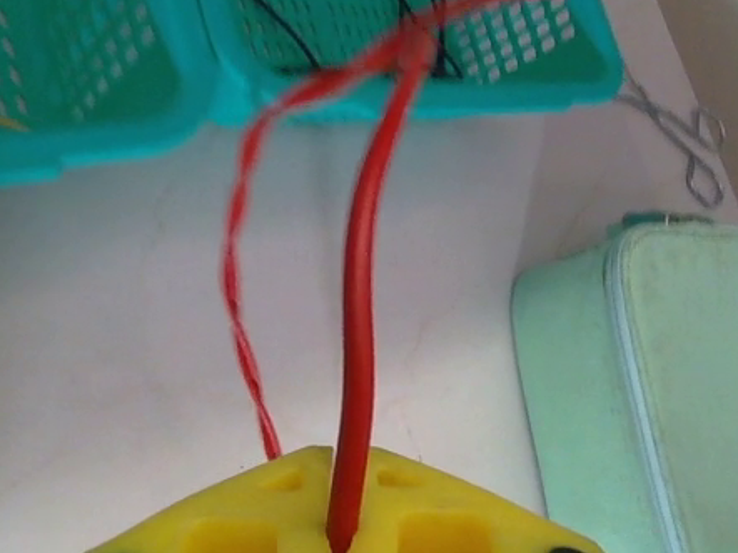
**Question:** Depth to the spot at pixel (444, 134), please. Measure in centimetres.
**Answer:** 44.5

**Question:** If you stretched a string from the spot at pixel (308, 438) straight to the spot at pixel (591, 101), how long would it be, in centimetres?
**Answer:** 24.0

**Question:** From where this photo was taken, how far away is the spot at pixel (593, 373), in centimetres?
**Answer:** 37.7

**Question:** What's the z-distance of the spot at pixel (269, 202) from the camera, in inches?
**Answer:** 14.1

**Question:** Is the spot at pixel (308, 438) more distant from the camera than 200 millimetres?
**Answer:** Yep.

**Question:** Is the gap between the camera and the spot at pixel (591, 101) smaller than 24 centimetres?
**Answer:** Nope.

